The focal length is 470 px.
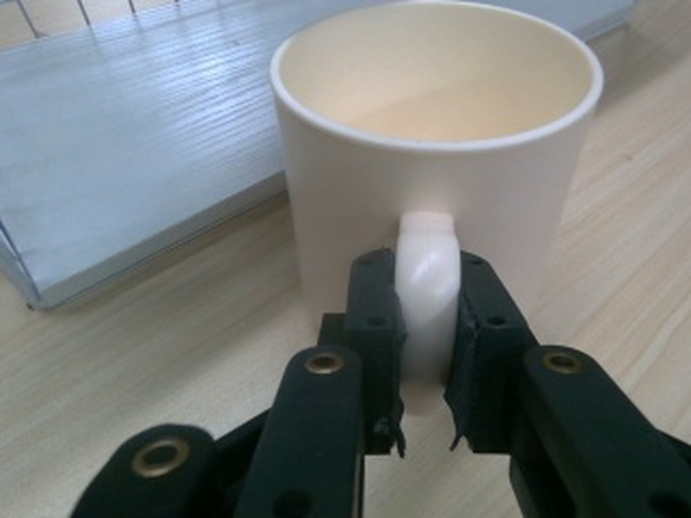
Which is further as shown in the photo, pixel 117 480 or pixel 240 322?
pixel 240 322

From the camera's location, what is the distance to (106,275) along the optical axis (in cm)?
17.6

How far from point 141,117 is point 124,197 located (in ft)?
0.162

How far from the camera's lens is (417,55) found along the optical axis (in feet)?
0.564

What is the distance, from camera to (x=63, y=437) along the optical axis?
0.150 metres

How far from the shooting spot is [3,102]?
0.218m

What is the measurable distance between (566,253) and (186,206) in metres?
0.161

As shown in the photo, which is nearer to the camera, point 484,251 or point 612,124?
point 484,251

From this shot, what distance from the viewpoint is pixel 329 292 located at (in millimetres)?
150

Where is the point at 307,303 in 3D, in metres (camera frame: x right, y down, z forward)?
(-0.013, 0.016, 0.172)

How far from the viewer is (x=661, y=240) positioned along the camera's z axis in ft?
0.683

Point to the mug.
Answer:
(437, 139)

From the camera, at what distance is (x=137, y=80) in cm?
23.3

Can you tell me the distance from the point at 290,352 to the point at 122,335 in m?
0.060

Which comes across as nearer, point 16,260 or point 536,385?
point 536,385

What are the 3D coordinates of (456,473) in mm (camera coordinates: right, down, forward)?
(36, 69, 147)

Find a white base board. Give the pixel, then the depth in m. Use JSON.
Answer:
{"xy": [106, 139], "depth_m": 0.208}

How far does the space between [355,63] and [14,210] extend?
139 mm

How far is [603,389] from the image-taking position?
6.2 centimetres
